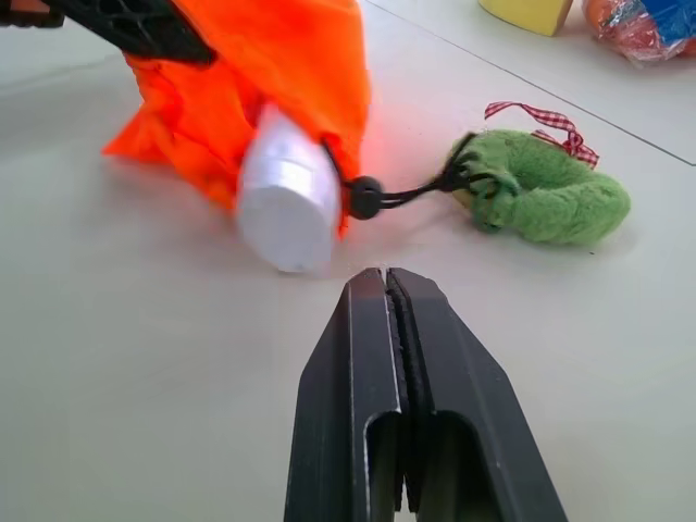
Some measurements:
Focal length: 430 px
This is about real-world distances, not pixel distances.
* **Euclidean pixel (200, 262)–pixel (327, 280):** 5 centimetres
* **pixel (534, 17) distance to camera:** 36 centimetres
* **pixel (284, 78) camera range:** 16 centimetres
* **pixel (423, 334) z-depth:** 7 centimetres
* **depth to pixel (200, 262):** 16 centimetres
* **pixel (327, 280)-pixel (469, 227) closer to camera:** pixel (327, 280)
